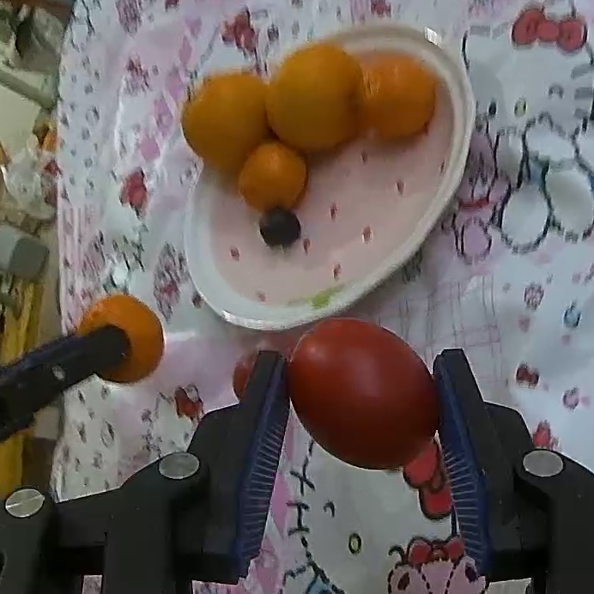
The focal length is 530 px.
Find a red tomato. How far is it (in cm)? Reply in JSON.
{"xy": [363, 404], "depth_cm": 10.8}
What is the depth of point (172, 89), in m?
0.440
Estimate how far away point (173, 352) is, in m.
0.325
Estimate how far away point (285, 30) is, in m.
0.376
